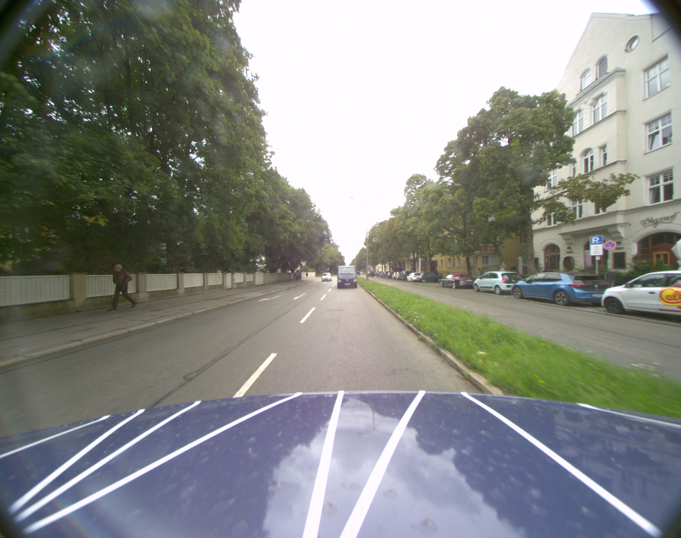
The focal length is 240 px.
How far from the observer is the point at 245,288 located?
77.1 ft

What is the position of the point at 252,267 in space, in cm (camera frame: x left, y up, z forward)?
(985, 45, 2641)

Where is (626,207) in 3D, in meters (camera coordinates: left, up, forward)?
(-19.88, 4.50, 16.70)

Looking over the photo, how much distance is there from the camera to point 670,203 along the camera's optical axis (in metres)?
14.3

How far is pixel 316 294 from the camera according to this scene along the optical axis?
58.1 feet

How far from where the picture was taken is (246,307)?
12.5 m

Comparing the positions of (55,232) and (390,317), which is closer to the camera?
(390,317)

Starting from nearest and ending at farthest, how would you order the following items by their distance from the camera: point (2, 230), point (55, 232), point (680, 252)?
point (2, 230) → point (55, 232) → point (680, 252)

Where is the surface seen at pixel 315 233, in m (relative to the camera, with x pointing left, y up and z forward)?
(3.79, 5.55, 34.59)

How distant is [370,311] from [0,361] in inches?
376

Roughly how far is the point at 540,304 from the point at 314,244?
34.2 metres

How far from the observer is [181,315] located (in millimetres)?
10059

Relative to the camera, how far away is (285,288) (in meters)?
26.4

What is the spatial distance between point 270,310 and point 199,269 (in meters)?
9.82

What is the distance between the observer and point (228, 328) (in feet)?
25.1

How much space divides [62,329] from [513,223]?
23218 millimetres

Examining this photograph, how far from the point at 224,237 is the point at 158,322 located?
11006mm

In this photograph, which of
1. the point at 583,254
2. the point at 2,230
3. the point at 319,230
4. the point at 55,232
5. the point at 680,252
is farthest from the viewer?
the point at 319,230

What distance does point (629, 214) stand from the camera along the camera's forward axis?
16.5 m

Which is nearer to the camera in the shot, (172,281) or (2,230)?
(2,230)

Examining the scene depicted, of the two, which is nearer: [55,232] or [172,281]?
[55,232]

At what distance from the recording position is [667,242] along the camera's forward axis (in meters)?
17.6

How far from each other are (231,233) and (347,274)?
10.7 meters
